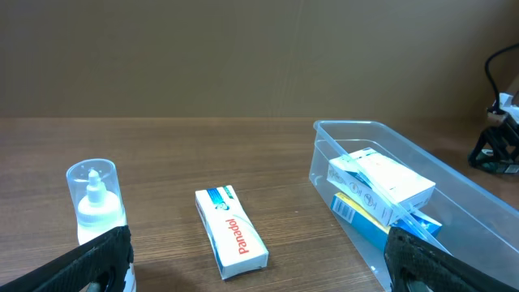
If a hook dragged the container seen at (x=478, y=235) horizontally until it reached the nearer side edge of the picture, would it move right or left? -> Right
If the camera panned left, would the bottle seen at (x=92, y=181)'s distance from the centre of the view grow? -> No
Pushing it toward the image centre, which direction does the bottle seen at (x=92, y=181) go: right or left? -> Right
